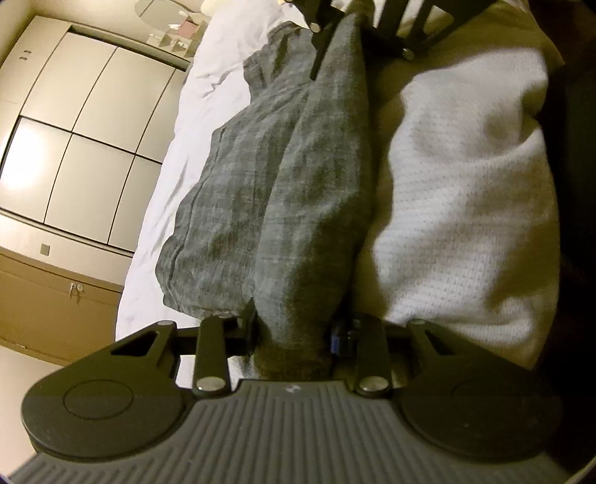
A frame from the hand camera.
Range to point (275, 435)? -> 45 mm.
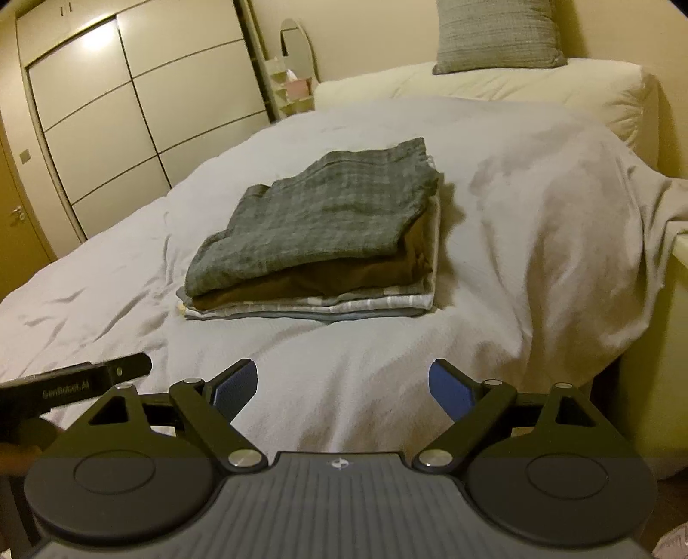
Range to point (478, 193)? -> 333 mm.
